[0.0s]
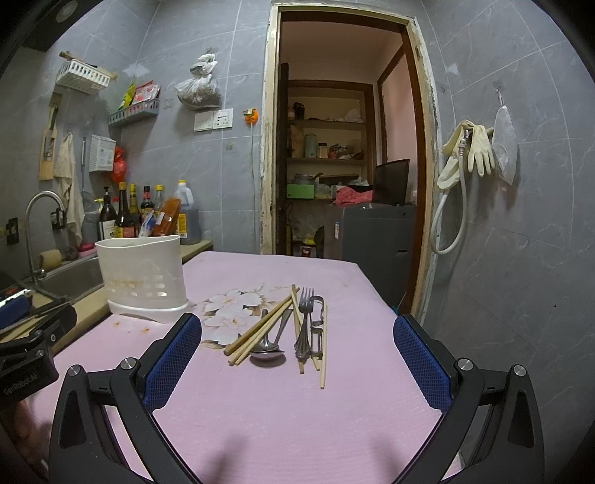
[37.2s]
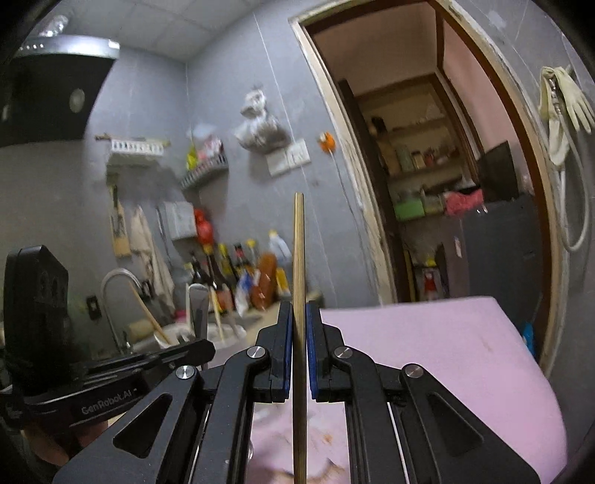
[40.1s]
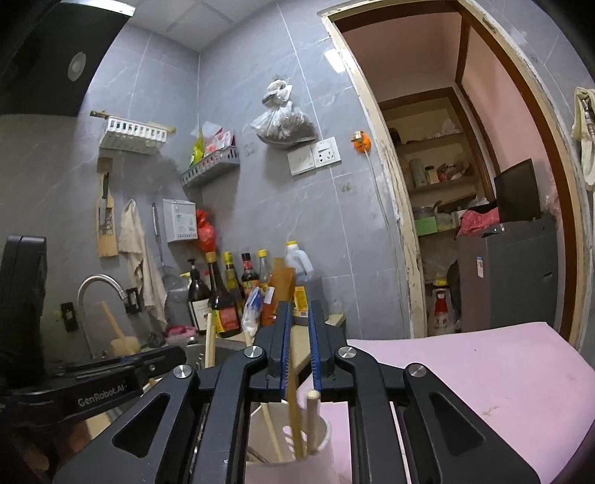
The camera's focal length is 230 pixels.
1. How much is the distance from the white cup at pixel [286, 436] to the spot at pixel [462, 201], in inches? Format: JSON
{"value_in": 76.9}
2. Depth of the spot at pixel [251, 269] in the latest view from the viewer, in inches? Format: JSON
{"value_in": 31.4}
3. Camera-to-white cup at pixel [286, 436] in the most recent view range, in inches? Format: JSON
{"value_in": 5.5}
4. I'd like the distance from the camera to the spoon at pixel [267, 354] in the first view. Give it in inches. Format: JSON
{"value_in": 9.7}
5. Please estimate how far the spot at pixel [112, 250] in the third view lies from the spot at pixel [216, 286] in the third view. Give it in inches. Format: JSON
{"value_in": 14.8}
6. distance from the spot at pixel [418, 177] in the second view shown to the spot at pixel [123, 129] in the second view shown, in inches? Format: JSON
{"value_in": 81.8}
